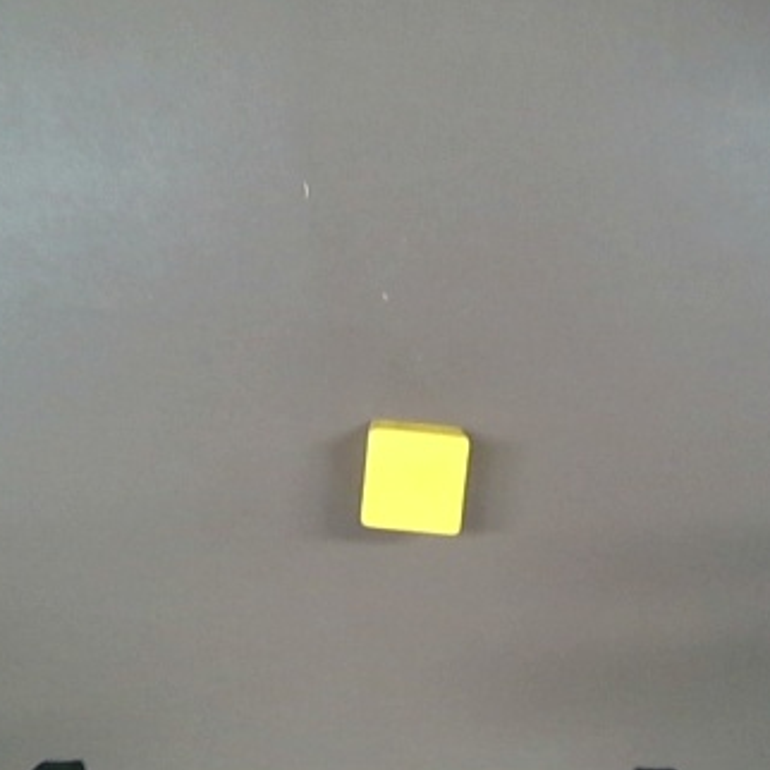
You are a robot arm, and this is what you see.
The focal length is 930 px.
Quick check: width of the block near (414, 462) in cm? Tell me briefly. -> Roughly 5cm.
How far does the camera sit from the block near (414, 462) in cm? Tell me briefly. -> It's about 45cm away.
